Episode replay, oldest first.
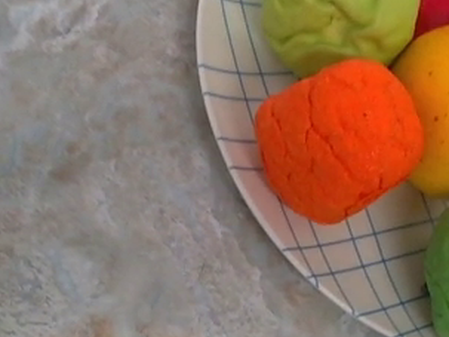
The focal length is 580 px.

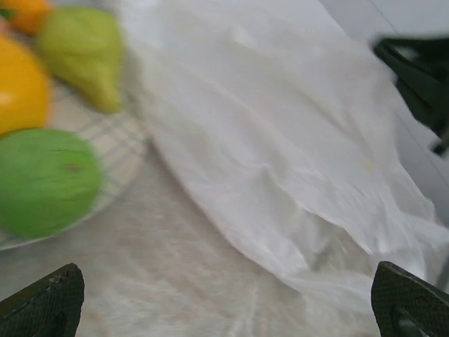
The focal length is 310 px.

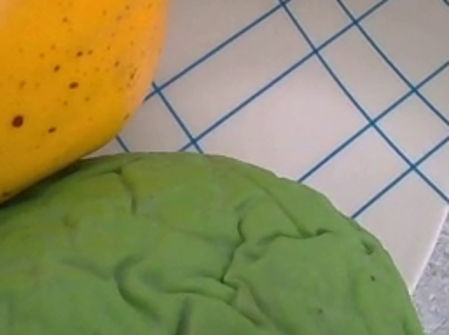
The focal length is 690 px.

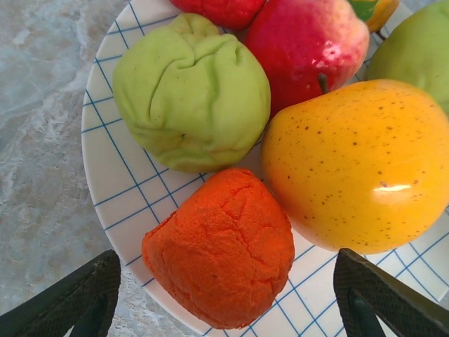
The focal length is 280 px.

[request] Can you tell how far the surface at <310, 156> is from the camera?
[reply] Looks like 10.0cm.
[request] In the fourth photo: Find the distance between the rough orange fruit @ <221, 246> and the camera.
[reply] Depth: 9.0cm.
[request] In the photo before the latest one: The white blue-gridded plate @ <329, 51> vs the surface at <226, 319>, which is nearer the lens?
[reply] That's the surface at <226, 319>.
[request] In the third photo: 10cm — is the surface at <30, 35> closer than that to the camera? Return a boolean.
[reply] true
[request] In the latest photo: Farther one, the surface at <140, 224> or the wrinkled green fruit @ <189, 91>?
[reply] The surface at <140, 224> is the farther one.
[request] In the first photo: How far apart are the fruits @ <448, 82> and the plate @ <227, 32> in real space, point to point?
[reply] Close to 9.6cm.
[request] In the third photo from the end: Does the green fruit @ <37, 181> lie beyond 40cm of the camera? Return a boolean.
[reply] false
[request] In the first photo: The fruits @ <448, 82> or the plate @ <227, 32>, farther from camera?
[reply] The plate sits farther back.
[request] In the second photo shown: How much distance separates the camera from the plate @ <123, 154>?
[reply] I'd say 27.5cm.
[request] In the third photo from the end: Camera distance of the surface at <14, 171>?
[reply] Close to 16.3cm.
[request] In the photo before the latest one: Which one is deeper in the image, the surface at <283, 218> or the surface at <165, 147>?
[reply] The surface at <165, 147>.
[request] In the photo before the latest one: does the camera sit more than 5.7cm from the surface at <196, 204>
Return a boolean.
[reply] true
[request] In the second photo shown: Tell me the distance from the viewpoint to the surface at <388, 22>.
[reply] I'd say 57.0cm.
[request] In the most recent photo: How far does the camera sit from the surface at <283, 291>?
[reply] I'd estimate 15.0cm.
